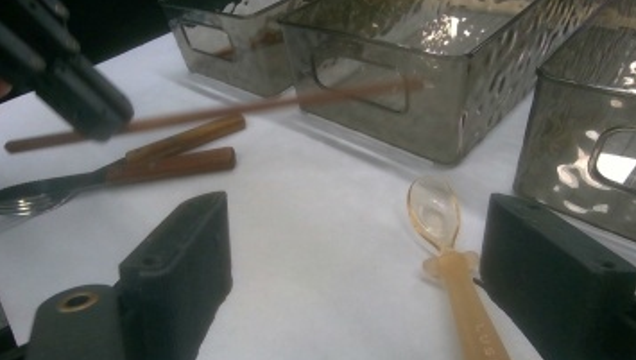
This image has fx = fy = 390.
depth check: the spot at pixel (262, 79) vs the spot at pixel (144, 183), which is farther the spot at pixel (262, 79)
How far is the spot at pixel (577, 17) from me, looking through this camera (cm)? approx. 31.5 cm
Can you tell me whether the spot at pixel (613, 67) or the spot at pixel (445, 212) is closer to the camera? the spot at pixel (445, 212)
